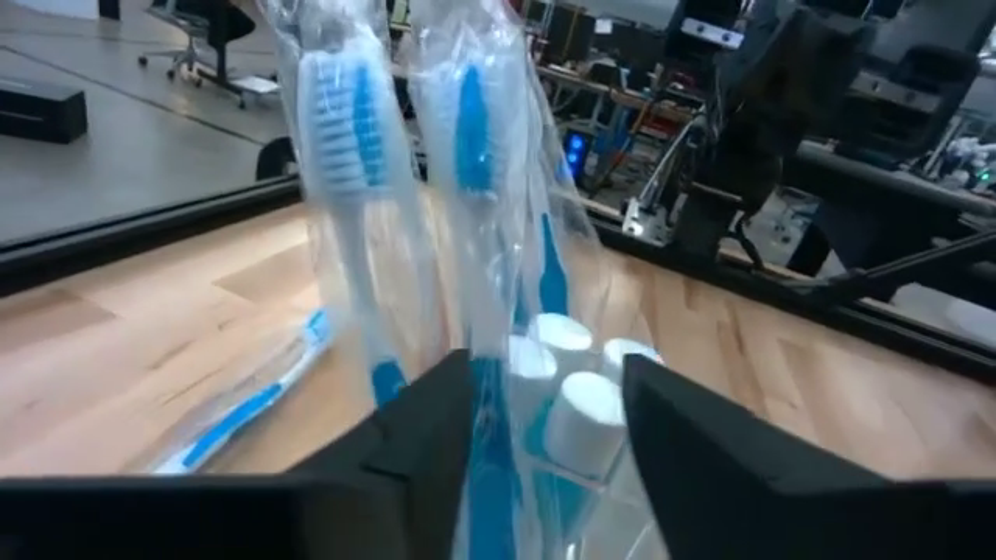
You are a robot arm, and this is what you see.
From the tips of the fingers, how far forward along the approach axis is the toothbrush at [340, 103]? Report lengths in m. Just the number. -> 0.014
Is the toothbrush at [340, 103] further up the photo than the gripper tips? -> yes
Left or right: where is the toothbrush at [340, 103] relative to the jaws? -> left
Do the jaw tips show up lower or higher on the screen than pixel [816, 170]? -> lower
